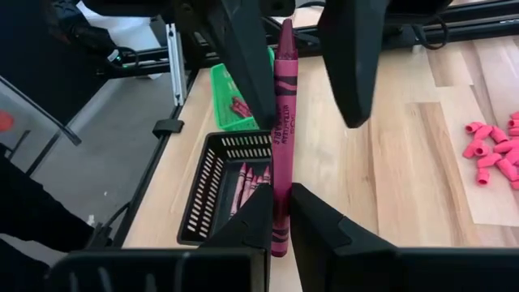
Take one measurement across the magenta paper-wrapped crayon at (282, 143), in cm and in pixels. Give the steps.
Actual span ≈ 9.4 cm
Edge pixels: (279, 256), (287, 19)
Apparent span = √((287 − 279)² + (256 − 19)²) = 237 px
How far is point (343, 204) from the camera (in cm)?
32.2
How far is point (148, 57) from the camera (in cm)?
62.9
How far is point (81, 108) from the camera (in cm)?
202.0
